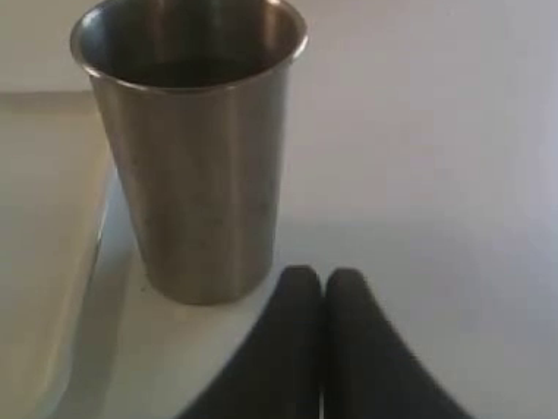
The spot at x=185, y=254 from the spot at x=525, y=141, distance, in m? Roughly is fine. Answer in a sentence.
Between the spot at x=185, y=254 and the spot at x=525, y=141, the distance is 0.23 m.
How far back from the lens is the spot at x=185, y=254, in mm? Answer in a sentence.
From the lens, the spot at x=185, y=254 is about 312 mm away.
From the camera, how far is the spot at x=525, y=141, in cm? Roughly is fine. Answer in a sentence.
The camera is separated from the spot at x=525, y=141 by 43 cm.
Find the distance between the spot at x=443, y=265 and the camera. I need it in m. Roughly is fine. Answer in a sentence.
From the viewpoint of this photo, the spot at x=443, y=265 is 0.36 m away.
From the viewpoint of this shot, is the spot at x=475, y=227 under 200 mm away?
No.
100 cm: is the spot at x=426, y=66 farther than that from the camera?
No.
